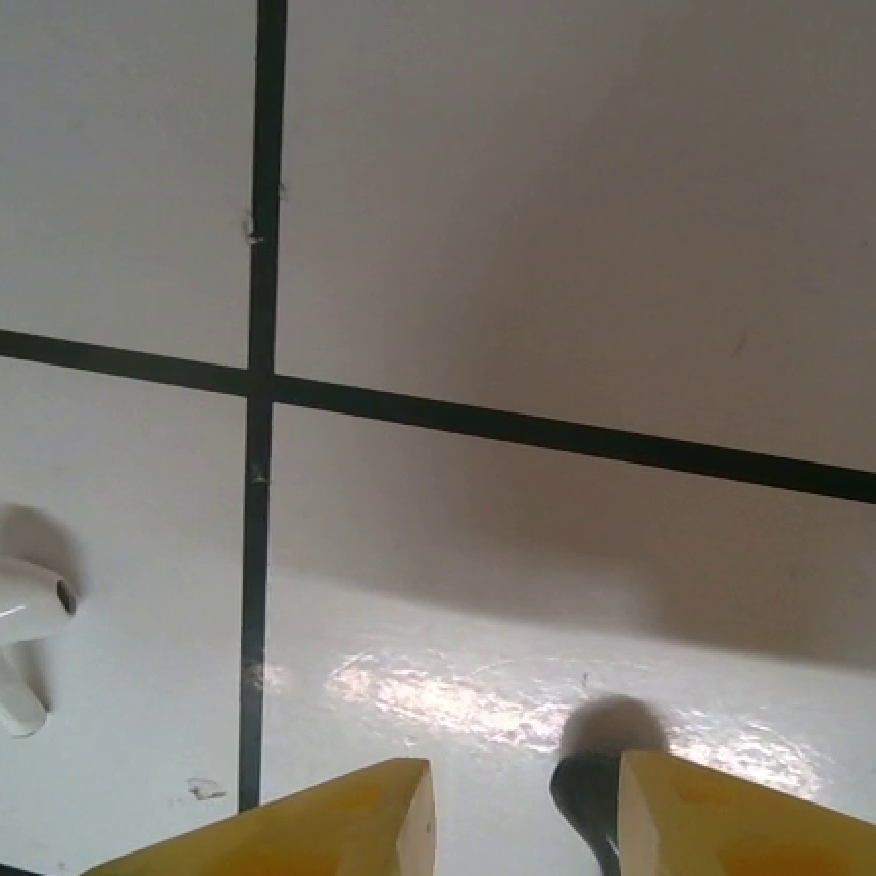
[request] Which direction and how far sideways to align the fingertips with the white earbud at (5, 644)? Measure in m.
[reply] left: 0.081 m
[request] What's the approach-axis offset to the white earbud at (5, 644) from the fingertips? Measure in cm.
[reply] 3.3 cm
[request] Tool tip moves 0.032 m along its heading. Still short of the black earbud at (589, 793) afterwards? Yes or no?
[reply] no
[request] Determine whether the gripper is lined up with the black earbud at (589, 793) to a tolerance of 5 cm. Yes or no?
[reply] yes
